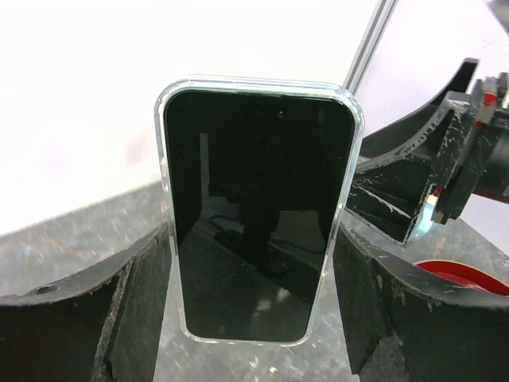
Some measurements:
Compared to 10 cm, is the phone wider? No.
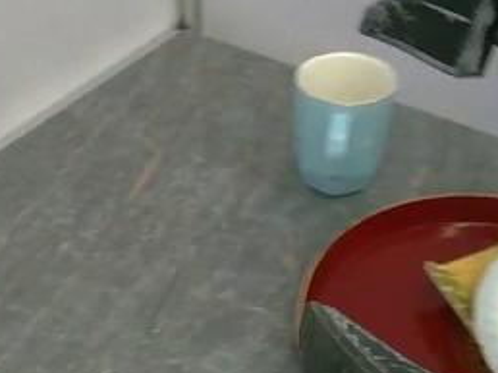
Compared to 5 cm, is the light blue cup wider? Yes.
